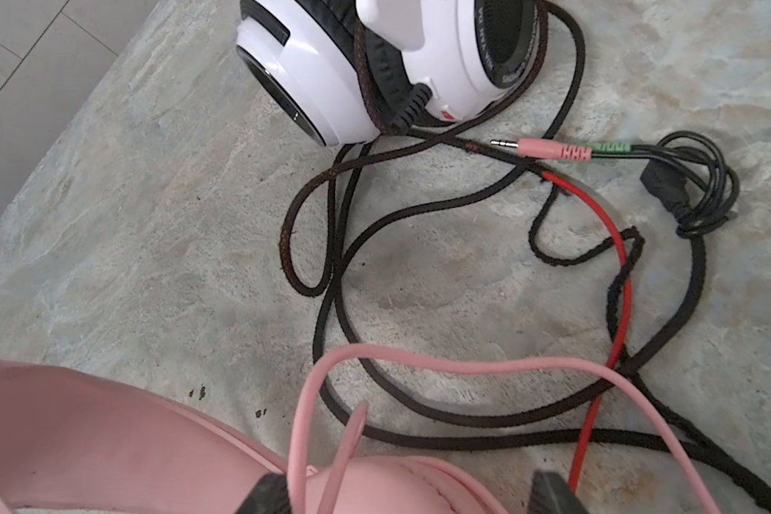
the white-and-black headset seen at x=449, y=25 side-to-side offset from the jaws:
21 millimeters to the right
hand-cam up/down offset from the tool axis to the white-and-black headset:
62 millimeters up
estimated depth of the white-and-black headset:
208 millimeters
